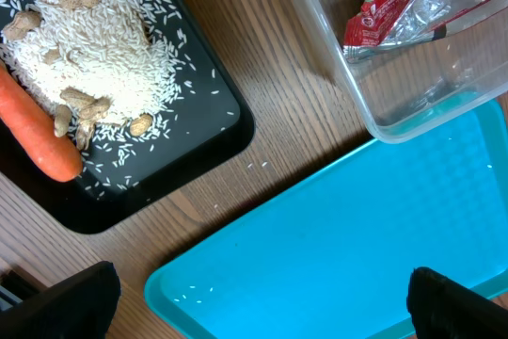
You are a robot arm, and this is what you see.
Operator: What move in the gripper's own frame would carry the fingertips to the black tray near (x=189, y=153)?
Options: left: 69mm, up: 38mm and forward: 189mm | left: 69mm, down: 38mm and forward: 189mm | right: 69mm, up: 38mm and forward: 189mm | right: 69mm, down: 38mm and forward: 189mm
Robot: left: 69mm, down: 38mm and forward: 189mm
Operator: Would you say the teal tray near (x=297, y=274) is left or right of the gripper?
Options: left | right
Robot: right
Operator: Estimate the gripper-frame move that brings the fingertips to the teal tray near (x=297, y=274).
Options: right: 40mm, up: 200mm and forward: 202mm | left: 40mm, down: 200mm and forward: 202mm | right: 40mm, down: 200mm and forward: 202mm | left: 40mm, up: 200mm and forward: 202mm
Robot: right: 40mm, down: 200mm and forward: 202mm
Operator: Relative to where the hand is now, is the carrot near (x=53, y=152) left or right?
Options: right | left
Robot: left
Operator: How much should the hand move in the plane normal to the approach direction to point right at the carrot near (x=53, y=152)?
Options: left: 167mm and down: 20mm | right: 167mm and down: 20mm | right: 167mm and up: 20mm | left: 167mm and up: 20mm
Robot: left: 167mm and down: 20mm
